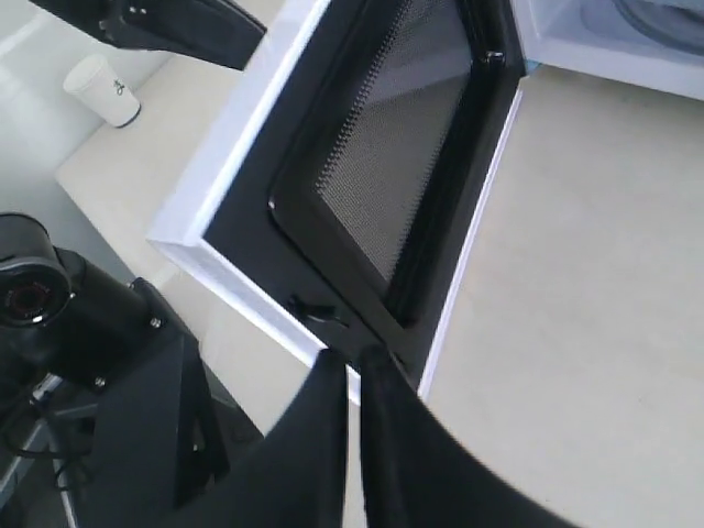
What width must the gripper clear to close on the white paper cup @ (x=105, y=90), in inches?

I'd estimate 2.6 in.

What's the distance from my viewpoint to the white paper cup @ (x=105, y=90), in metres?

Roughly 0.809 m.

